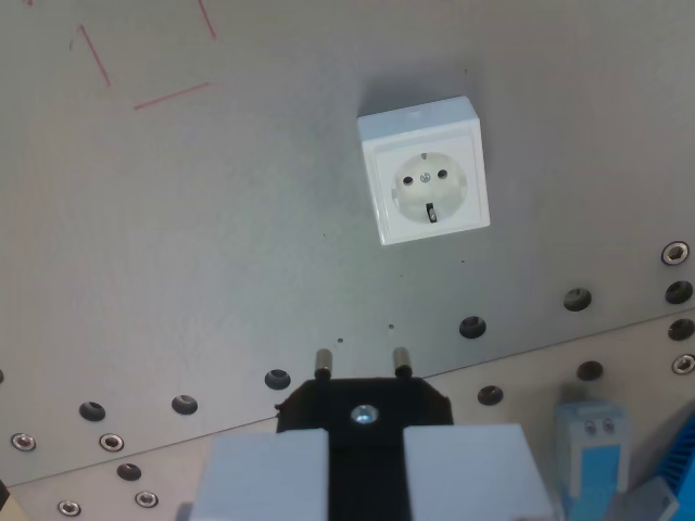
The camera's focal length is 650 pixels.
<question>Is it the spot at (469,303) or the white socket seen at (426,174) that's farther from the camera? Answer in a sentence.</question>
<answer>It's the spot at (469,303).</answer>
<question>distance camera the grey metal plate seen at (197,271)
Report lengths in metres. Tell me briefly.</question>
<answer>Depth: 0.421 meters.</answer>
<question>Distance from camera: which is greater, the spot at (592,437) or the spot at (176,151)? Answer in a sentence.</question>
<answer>My answer is the spot at (592,437).</answer>
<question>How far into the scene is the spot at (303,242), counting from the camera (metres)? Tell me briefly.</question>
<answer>Roughly 0.413 meters.</answer>
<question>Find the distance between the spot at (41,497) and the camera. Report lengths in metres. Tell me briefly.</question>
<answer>0.509 meters.</answer>
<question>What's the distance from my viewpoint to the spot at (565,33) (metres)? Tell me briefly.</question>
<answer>Close to 0.360 meters.</answer>
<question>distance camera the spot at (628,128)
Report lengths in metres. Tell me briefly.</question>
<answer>About 0.386 meters.</answer>
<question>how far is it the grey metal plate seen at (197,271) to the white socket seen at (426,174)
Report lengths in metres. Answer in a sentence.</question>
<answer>That's roughly 0.163 meters.</answer>
